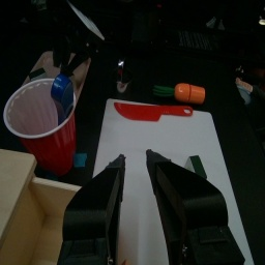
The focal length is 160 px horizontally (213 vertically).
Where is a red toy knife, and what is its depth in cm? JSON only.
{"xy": [145, 110], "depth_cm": 37.6}
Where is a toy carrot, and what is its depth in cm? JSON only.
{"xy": [178, 92], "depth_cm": 39.1}
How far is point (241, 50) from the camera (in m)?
0.63
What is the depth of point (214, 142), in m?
0.35
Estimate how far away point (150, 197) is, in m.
0.28
